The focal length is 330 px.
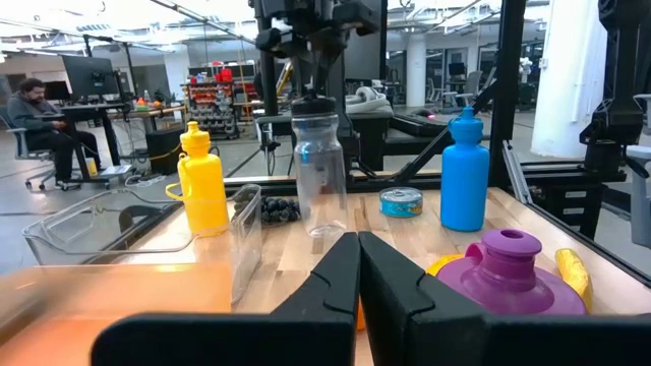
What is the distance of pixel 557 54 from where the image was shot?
146.22 inches

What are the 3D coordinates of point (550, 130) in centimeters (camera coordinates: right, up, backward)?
(268.6, 66.8, -394.1)

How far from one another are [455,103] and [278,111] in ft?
13.90

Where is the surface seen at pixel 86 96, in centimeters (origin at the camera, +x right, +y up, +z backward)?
(-266.7, 99.4, -360.3)

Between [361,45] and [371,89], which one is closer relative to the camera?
[361,45]

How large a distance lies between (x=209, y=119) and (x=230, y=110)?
37.8 cm

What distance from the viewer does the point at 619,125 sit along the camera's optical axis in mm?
693

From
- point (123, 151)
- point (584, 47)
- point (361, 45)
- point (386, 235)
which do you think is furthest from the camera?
point (123, 151)

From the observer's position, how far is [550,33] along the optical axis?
12.235 feet

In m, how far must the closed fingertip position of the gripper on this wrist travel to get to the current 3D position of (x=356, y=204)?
0.59

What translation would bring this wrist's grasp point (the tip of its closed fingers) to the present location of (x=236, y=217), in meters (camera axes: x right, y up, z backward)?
(-0.118, -0.018, -0.279)

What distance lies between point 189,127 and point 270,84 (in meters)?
0.63

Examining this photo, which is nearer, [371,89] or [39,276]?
[39,276]

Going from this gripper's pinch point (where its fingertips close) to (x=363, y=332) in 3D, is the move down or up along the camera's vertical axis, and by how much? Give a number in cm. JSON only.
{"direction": "down", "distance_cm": 13.3}

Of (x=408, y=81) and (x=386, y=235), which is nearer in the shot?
(x=386, y=235)

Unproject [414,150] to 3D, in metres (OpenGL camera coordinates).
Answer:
(0.280, 0.114, -1.070)

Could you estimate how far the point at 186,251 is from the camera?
0.54m

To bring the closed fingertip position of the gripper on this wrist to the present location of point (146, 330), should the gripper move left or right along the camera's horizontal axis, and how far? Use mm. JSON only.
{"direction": "left", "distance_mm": 29}

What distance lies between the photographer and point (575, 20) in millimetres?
3526

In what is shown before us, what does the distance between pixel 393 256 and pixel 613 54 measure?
34.20 inches

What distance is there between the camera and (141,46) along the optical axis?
16.383ft

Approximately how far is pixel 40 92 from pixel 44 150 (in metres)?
0.67

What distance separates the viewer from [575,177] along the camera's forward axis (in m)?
0.74

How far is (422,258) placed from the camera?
1.557ft

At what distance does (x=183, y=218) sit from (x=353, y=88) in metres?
0.75

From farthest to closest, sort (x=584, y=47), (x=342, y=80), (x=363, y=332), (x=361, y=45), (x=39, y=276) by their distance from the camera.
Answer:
(x=584, y=47) > (x=361, y=45) > (x=342, y=80) > (x=39, y=276) > (x=363, y=332)

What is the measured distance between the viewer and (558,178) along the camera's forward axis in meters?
0.74
